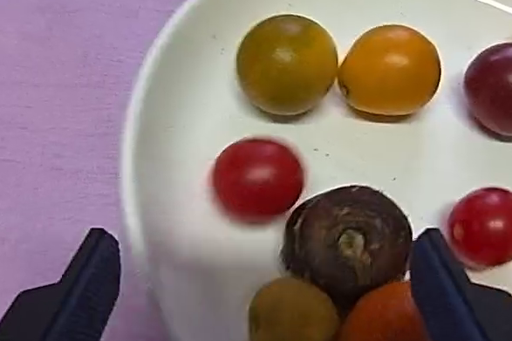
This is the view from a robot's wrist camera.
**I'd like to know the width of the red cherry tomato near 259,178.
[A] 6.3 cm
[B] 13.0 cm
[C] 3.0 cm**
[C] 3.0 cm

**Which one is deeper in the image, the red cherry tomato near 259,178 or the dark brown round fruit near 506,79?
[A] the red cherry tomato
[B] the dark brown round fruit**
[B] the dark brown round fruit

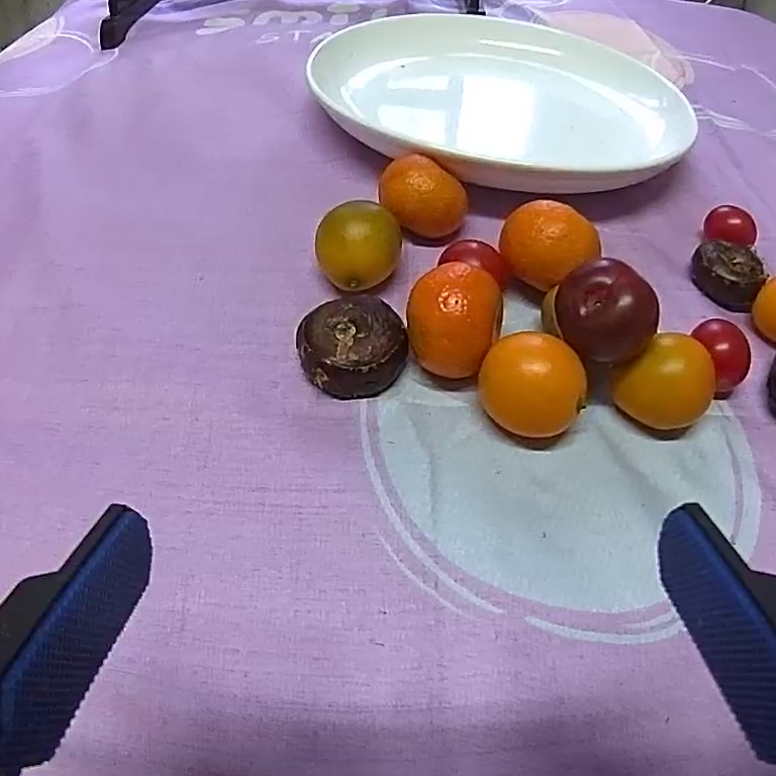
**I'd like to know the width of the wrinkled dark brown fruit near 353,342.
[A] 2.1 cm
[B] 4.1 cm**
[B] 4.1 cm

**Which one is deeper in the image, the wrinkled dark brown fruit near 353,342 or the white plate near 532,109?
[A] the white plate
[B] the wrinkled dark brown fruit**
[A] the white plate

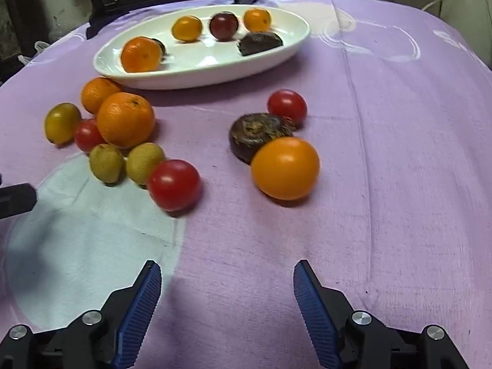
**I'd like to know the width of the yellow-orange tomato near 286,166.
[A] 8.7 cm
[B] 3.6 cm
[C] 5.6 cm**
[B] 3.6 cm

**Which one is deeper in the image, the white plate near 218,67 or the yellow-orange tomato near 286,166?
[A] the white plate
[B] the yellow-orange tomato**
[A] the white plate

